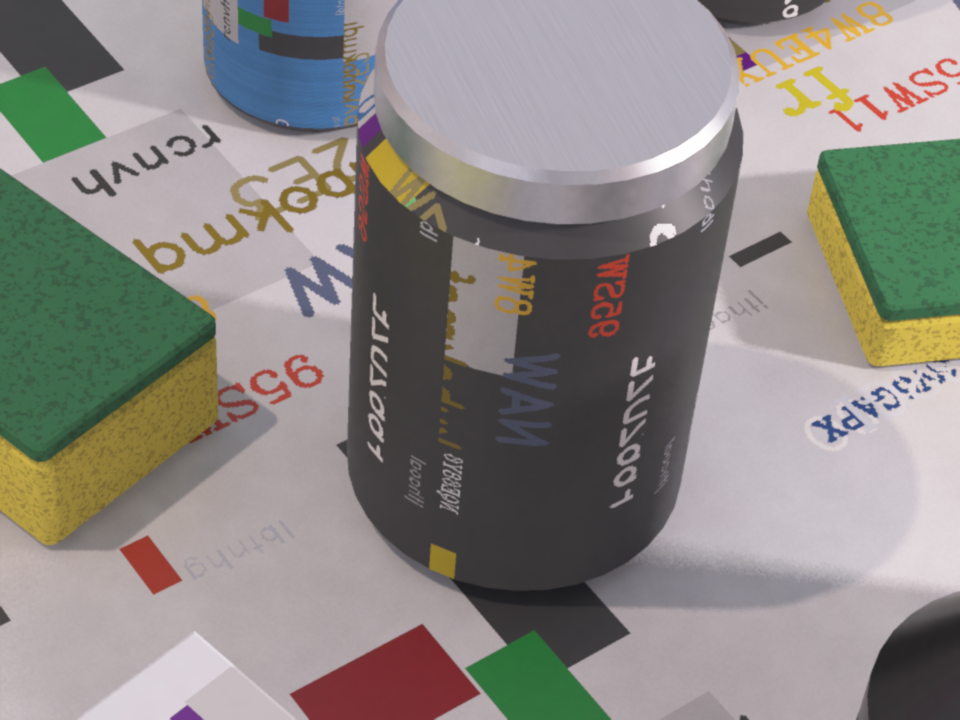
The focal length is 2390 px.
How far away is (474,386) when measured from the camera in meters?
0.53

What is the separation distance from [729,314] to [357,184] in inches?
6.37

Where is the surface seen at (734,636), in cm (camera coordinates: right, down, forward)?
(6.2, 6.8, 58.4)

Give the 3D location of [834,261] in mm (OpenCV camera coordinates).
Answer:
(99, -27, 666)

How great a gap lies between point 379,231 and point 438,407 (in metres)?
0.04

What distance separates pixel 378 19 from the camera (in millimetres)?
672

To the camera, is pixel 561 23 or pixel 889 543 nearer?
pixel 561 23

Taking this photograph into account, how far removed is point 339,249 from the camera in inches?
26.28

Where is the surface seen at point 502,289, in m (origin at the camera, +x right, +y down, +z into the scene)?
(0.005, -0.015, 0.508)

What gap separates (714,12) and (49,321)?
0.25 meters

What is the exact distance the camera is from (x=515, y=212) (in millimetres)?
496

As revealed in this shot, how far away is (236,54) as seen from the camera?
684 mm

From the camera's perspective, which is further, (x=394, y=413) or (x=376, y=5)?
(x=376, y=5)

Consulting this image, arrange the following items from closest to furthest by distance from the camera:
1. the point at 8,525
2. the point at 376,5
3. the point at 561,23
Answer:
the point at 561,23
the point at 8,525
the point at 376,5

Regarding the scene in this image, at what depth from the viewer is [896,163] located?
2.196ft

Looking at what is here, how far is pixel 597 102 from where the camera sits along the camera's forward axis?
50.4cm

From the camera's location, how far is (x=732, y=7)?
73.5 centimetres

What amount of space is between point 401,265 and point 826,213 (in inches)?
7.42

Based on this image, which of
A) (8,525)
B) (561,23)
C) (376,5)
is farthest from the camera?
(376,5)

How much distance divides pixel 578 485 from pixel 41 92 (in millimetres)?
239

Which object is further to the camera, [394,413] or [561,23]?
[394,413]

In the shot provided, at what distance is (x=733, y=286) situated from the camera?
0.67 m
